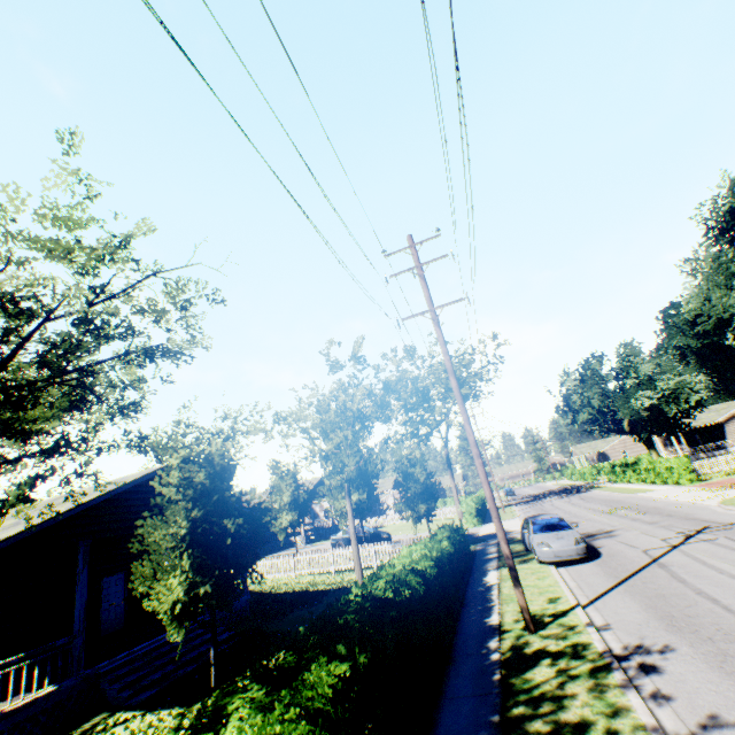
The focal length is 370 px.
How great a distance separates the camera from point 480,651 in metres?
8.38

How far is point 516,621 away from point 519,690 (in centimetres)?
341

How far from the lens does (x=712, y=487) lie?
82.7 feet

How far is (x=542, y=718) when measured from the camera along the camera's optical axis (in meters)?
5.68

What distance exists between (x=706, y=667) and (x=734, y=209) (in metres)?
78.8

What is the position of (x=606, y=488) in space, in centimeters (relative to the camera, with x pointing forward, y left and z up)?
(4012, -2614, -1323)

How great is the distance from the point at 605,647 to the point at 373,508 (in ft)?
194

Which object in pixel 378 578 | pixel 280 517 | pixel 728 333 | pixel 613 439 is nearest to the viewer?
pixel 378 578

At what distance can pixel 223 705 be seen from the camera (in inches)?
154

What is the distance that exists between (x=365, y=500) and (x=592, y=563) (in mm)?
13030

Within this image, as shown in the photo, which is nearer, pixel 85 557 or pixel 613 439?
pixel 85 557

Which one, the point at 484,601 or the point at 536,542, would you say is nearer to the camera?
the point at 484,601

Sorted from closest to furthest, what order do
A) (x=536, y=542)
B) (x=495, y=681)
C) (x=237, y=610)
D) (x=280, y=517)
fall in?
(x=495, y=681) < (x=536, y=542) < (x=237, y=610) < (x=280, y=517)

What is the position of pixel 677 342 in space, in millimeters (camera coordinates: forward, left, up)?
(61594, -51873, 4138)

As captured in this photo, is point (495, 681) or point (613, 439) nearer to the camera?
point (495, 681)

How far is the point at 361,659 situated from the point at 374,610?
1.33 meters

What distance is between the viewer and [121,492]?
41.5ft

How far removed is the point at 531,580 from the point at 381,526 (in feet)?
116

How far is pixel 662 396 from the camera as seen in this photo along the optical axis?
3638 centimetres

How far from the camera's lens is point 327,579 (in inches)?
860

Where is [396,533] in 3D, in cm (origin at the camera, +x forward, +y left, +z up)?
(3562, -284, -1609)

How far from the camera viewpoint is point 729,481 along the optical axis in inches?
1026

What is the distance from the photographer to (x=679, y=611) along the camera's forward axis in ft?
27.6
